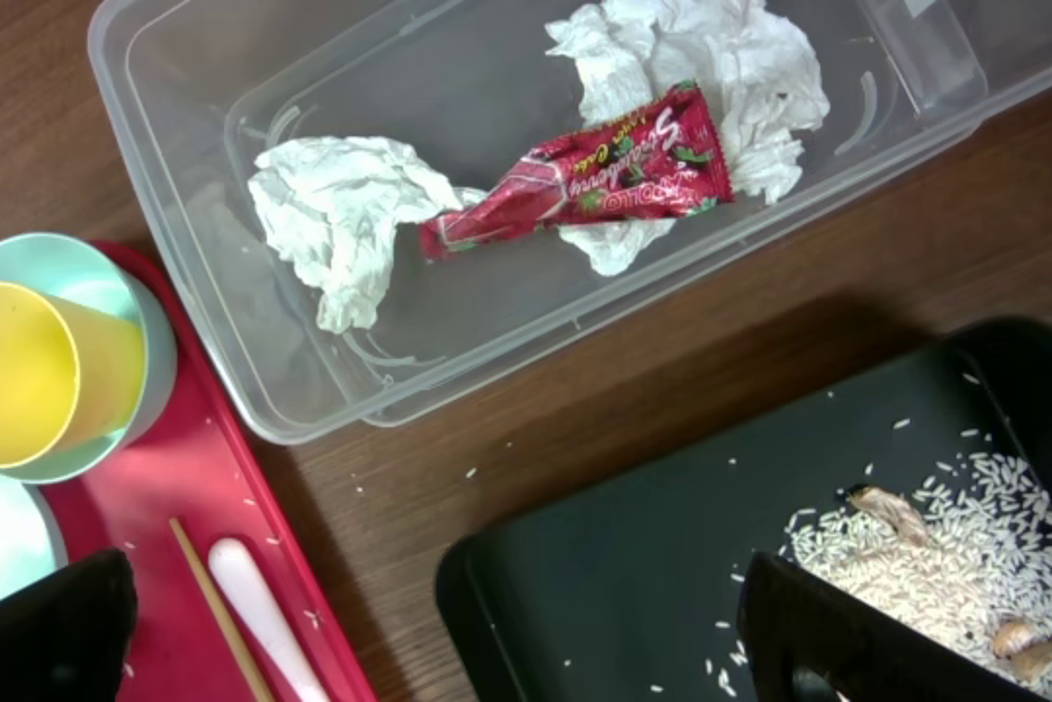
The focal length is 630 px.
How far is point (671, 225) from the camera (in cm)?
28.1
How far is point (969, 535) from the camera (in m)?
0.27
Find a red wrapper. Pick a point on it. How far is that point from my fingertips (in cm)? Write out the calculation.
Where the fingertips would meet: pixel (435, 581), depth ≈ 9.5 cm
Red wrapper: pixel (587, 176), depth ≈ 27.5 cm
Ahead = object depth − fingertip depth = 27.5 − 9.5 = 18.0 cm
Right of the fingertips ≈ 6.6 cm
Down from the fingertips ≈ -11.0 cm
Distance = √(ahead² + right² + down²) = √(18.0² + 6.6² + (-11.0)²) = 22.1 cm
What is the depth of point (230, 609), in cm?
32.5
